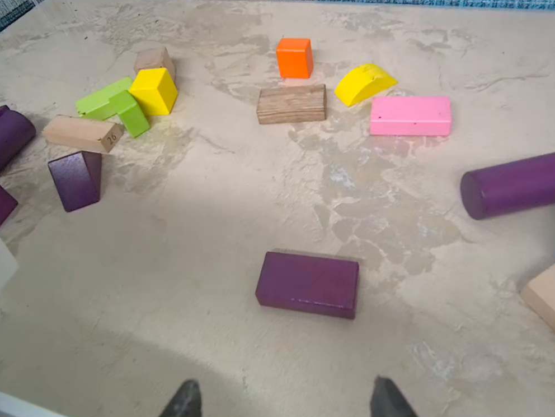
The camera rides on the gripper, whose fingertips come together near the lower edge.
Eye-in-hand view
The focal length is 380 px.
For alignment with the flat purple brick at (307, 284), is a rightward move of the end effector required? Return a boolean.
True

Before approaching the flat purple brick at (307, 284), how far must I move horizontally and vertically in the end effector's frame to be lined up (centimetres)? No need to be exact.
The in-plane displacement from the gripper axis to the flat purple brick at (307, 284) amounts to 1 cm right and 6 cm down.

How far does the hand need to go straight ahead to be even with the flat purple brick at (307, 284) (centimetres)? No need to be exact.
The flat purple brick at (307, 284) is 12 cm ahead.

